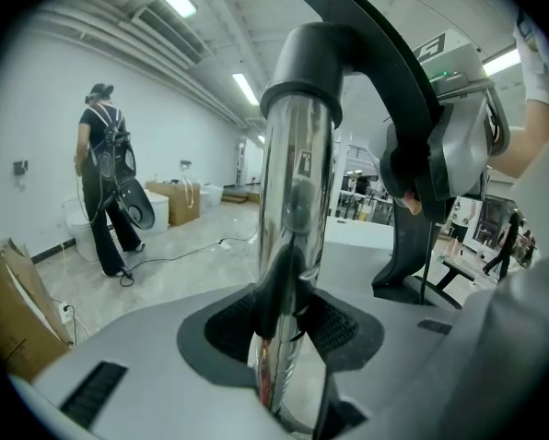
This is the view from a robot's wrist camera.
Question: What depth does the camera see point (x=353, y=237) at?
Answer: around 37.7 in

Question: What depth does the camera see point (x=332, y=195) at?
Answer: around 150.4 in

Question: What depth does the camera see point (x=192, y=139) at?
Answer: around 102.3 in

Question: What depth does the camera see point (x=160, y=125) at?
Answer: around 69.2 in

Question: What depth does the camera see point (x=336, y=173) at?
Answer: around 143.8 in

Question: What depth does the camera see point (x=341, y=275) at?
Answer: around 34.9 in

